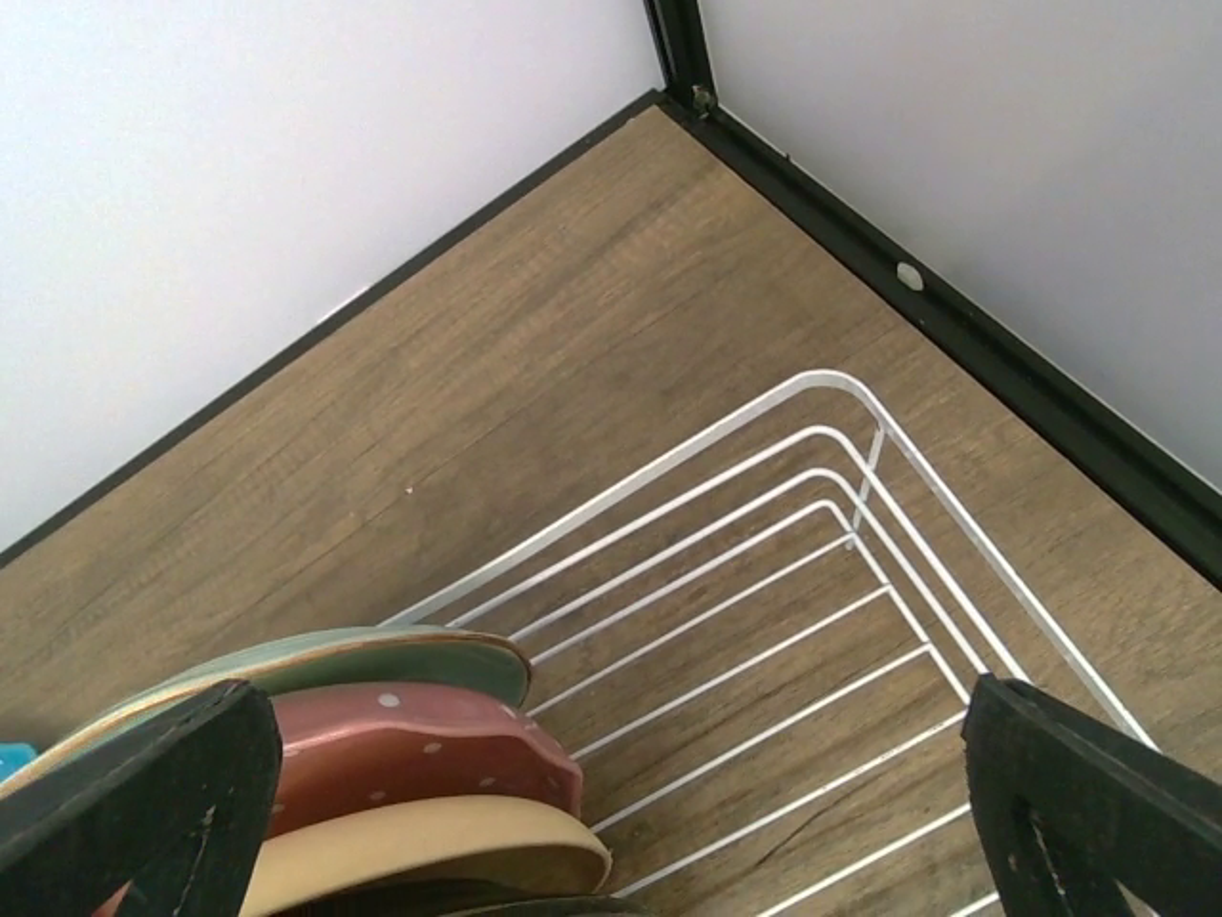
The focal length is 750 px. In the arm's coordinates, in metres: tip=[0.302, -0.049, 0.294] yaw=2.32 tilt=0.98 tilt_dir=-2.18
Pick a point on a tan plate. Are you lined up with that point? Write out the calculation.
Tan plate: pixel (527, 845)
Where the gripper would land if lowered vertically: (809, 829)
Gap right in the image ~ -0.073 m
Gap up in the image ~ -0.010 m
Image right, in the arm's axes = (cos(yaw), sin(yaw)) = (cos(2.32), sin(2.32)) = (-0.681, 0.732)
Image up, in the arm's axes = (-sin(yaw), cos(yaw)) = (-0.732, -0.681)
Move = gap right * image right + gap up * image up = -0.073 * (-0.681, 0.732) + (-0.010) * (-0.732, -0.681) = (0.057, -0.047) m
New position = tip + move = (0.302, -0.049) + (0.057, -0.047) = (0.359, -0.096) m
Length of the move = sqrt(0.057**2 + (-0.047)**2) = 0.074 m
Lined up (within 0.02 m)? 0.074 >= 0.02, so no
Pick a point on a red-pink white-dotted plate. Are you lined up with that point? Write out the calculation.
Red-pink white-dotted plate: pixel (379, 744)
Where the gripper would land if lowered vertically: (809, 829)
Gap right in the image ~ -0.111 m
Gap up in the image ~ 0.017 m
Image right, in the arm's axes = (cos(yaw), sin(yaw)) = (cos(2.32), sin(2.32)) = (-0.681, 0.732)
Image up, in the arm's axes = (-sin(yaw), cos(yaw)) = (-0.732, -0.681)
Move = gap right * image right + gap up * image up = -0.111 * (-0.681, 0.732) + 0.017 * (-0.732, -0.681) = (0.063, -0.093) m
New position = tip + move = (0.302, -0.049) + (0.063, -0.093) = (0.365, -0.142) m
Length of the move = sqrt(0.063**2 + (-0.093)**2) = 0.112 m
Lined up (within 0.02 m)? 0.112 >= 0.02, so no
